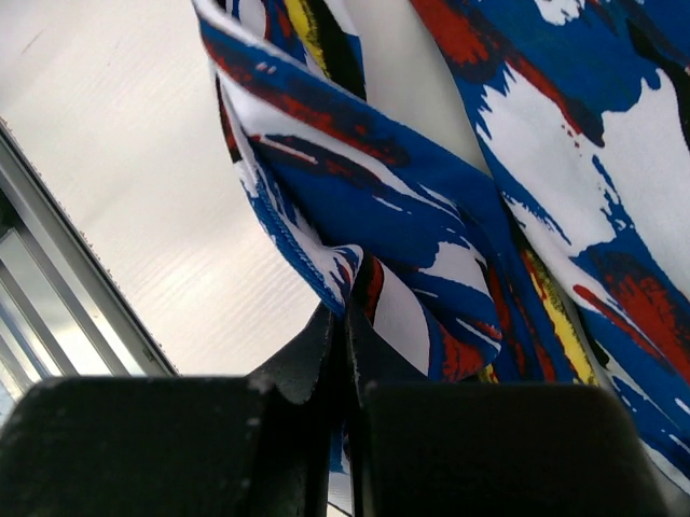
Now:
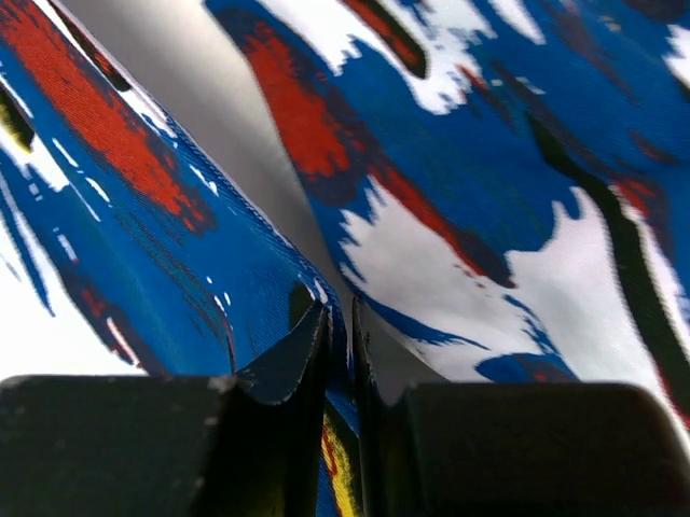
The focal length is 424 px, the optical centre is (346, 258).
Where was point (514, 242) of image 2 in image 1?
[609, 105]
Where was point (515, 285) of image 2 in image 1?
[604, 143]
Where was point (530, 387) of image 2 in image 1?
on the gripper
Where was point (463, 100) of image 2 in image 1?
[577, 14]
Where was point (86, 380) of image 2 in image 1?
on the gripper
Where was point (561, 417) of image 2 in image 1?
on the gripper
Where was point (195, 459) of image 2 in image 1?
on the gripper
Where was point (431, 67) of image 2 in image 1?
out of view
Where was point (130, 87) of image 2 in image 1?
out of view
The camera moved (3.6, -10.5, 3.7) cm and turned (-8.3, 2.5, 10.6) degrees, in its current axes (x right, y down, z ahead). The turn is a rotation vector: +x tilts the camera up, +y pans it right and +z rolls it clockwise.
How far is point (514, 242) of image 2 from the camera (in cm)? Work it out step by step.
In image 1: (609, 105)
Lens distortion: small
Corrected for the turn = (609, 105) rotated by (8.3, -2.5, -10.6) degrees = (563, -11)
Shift in y = -11 - 242 = -253 px
Pixels from centre = -11 - 258 = -269 px
Depth = (focal length * move down - pixels from centre * move ahead) / shift = (424 * (-10.5) - (-269) * 3.7) / (-253) = (-4452 - (-995.3)) / (-253) = -3456.7 / (-253) = 13.7 cm
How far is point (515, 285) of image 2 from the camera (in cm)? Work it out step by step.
In image 1: (604, 143)
Lens distortion: small
Corrected for the turn = (604, 143) rotated by (8.3, -2.5, -10.6) degrees = (562, 31)
Shift in y = 31 - 285 = -254 px
Pixels from centre = 31 - 258 = -227 px
Depth = (focal length * move down - pixels from centre * move ahead) / shift = (424 * (-10.5) - (-227) * 3.7) / (-254) = (-4452 - (-839.9)) / (-254) = -3612.1 / (-254) = 14.2 cm
